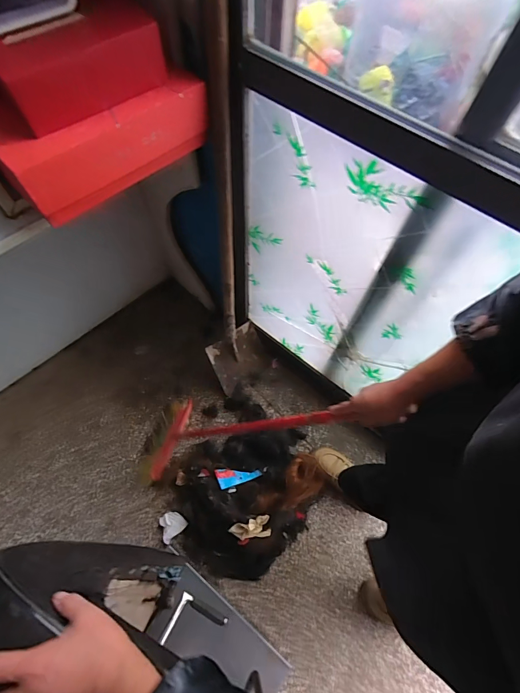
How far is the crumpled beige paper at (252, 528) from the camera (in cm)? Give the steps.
Opposite edges: (228, 531), (268, 524)
Real size ≈ 11.5 cm
Size in the image = √((268 − 228)² + (531 − 524)²) = 41 px
Focal length ≈ 340 px
Depth = focal length × real size / size in the image = 340 × 11.5 / 41 = 95.4 cm
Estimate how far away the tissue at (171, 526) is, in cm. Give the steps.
Opposite edges: (184, 518), (162, 542)
Real size ≈ 9.8 cm
Size in the image = √((184 − 162)² + (542 − 518)²) = 33 px
Depth = focal length × real size / size in the image = 340 × 9.8 / 33 = 101.0 cm
